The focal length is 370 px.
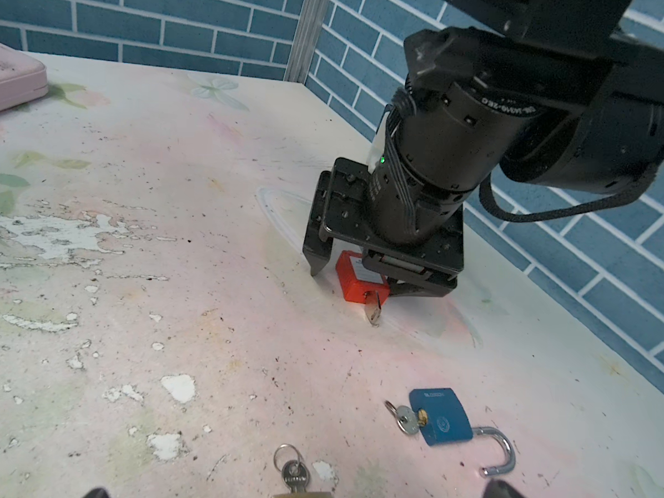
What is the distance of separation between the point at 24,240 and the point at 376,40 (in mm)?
610

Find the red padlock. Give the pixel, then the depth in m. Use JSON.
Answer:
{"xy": [356, 280], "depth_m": 0.328}

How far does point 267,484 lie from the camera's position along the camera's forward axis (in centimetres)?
19.9

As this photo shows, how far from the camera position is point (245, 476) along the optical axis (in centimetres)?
19.7

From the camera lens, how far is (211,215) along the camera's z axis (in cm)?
35.8

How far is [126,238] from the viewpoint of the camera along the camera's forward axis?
29.2 cm

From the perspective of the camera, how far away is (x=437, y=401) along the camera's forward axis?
27.6 cm

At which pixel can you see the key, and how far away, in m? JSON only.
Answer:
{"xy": [373, 311], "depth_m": 0.330}

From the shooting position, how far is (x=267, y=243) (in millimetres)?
358

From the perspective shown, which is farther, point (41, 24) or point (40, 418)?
point (41, 24)

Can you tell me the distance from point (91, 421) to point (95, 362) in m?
0.036

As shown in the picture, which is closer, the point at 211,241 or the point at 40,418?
the point at 40,418

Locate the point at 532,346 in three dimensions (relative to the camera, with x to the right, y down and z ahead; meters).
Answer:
(0.204, 0.095, 0.404)

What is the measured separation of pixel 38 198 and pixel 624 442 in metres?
0.541

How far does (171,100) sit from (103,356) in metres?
0.389

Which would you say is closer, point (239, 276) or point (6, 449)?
point (6, 449)

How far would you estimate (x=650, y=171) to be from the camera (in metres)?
0.223

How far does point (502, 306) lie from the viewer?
0.438 m

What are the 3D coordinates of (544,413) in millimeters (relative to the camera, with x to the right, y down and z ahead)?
(183, 135, 336)
